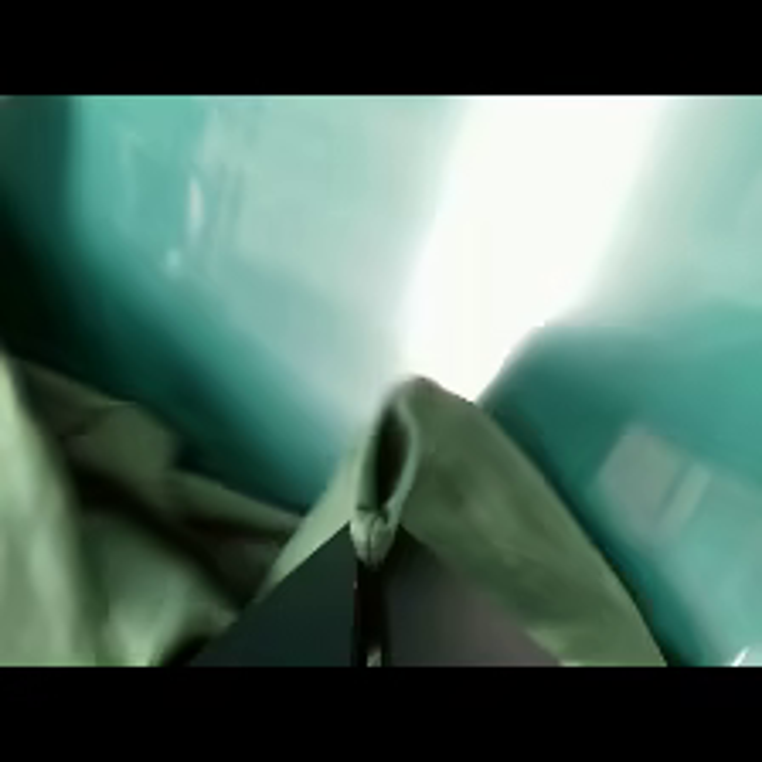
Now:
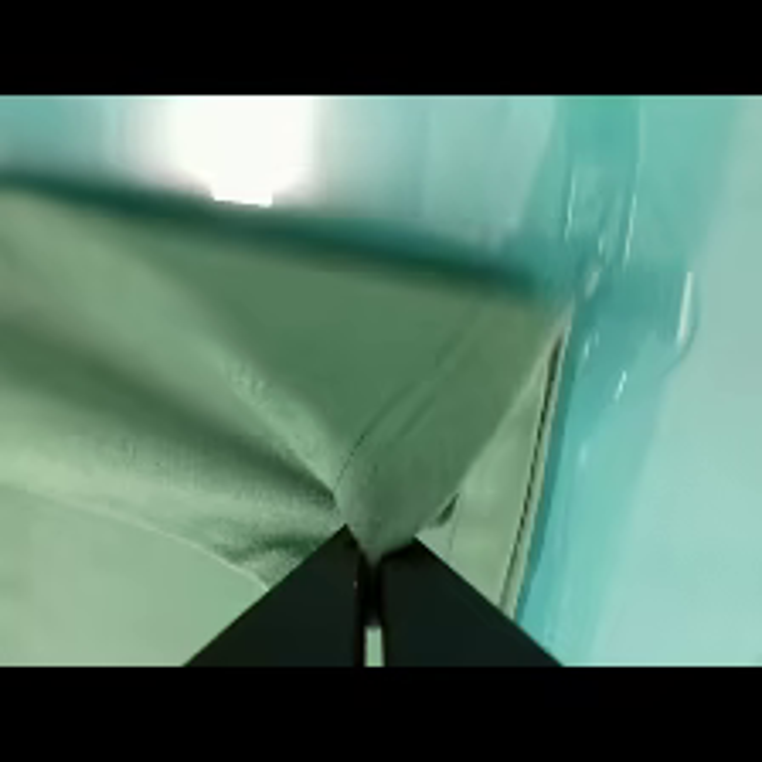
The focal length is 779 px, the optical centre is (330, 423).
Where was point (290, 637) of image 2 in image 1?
on the gripper
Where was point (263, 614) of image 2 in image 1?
on the gripper
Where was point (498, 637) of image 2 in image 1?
on the gripper
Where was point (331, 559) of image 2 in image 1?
on the gripper
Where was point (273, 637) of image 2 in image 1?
on the gripper
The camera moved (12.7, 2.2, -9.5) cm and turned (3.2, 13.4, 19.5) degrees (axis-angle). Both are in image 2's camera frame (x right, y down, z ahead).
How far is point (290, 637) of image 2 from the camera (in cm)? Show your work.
Same point in image 1: it moves with the camera, so can't triangulate
Depth by eye: about 11.2 cm
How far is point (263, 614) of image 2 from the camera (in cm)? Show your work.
Same point in image 1: it moves with the camera, so can't triangulate
Depth by eye: about 12.0 cm
